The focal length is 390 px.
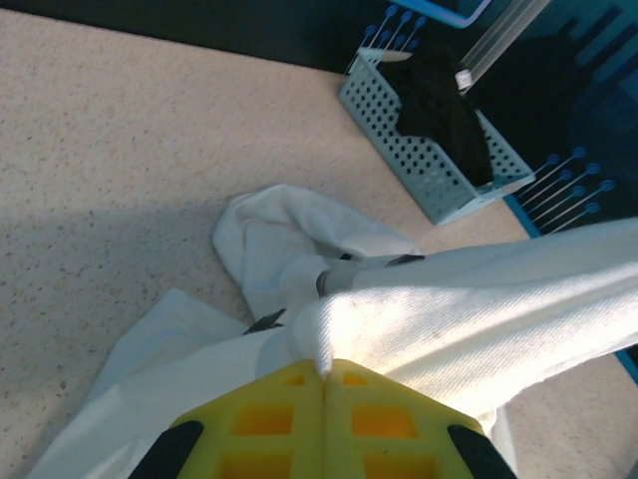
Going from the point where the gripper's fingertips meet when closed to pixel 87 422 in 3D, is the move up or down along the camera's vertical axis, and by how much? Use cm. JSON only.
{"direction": "down", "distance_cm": 7.6}

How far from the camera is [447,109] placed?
591mm

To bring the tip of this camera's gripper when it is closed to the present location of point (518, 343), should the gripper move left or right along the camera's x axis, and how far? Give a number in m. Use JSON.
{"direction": "right", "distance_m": 0.050}

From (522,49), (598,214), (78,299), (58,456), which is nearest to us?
(58,456)

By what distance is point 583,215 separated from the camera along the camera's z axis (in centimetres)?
67.4

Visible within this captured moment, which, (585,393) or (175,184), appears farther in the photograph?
(585,393)

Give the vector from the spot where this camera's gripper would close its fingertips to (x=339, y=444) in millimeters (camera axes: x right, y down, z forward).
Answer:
(2, -3, -35)

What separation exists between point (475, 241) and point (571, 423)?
26.1 centimetres

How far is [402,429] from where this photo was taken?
7.1 cm

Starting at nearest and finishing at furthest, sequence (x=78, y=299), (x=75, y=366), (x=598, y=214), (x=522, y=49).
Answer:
1. (x=75, y=366)
2. (x=78, y=299)
3. (x=598, y=214)
4. (x=522, y=49)

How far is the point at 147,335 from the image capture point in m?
0.291

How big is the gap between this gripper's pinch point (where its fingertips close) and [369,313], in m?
0.020

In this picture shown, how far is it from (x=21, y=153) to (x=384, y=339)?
366 mm

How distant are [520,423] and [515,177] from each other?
1.276 feet

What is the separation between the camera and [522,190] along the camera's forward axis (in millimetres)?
752

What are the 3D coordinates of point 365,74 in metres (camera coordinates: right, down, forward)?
(0.069, -0.243, 0.571)

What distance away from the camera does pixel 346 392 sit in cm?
7.4

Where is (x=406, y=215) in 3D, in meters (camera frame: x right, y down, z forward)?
(0.122, -0.033, 0.542)

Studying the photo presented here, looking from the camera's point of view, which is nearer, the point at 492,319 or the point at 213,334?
the point at 492,319

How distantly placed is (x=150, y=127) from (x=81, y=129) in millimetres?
65

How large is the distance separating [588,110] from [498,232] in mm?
261

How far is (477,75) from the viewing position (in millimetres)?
788

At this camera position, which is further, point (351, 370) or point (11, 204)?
point (11, 204)

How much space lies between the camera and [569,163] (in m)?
0.683

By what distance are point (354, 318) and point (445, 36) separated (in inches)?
30.00

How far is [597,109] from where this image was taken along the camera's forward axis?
2.113ft

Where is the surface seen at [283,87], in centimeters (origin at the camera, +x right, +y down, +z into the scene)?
(-5.3, -22.5, 57.6)
